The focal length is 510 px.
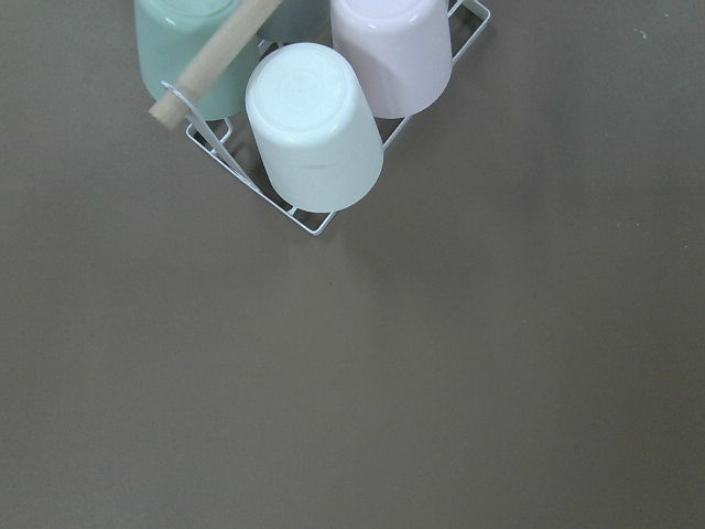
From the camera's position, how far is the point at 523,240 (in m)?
0.404

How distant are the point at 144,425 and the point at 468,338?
25.9 centimetres

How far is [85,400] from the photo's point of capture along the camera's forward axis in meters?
0.396

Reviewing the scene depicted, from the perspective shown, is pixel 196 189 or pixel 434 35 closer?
pixel 434 35

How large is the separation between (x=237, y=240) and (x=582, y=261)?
0.892ft

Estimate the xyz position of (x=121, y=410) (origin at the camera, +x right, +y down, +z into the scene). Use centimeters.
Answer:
(-17.8, 11.0, 39.5)

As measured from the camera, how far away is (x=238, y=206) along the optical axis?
1.337 ft

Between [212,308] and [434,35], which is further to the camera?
[212,308]

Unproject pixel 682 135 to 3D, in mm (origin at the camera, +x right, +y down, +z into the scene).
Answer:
(264, -106, 409)

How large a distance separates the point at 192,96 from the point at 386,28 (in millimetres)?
101

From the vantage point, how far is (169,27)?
0.253 m

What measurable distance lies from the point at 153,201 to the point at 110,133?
6.6cm

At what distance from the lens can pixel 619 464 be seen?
1.279 ft

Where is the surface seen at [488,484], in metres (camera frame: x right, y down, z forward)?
(0.103, 0.165, 0.389)

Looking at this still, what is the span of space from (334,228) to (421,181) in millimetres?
79

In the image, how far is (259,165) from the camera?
1.341 ft

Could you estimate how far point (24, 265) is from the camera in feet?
1.329

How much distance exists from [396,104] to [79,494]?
0.368 m

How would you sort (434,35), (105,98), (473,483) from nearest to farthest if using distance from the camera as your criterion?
(434,35), (473,483), (105,98)

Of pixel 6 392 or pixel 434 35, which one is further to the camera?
pixel 6 392

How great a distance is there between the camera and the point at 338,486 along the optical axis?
1.278 feet

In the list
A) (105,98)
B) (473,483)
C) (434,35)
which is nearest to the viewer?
(434,35)

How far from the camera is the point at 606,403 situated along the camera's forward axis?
39.4 centimetres
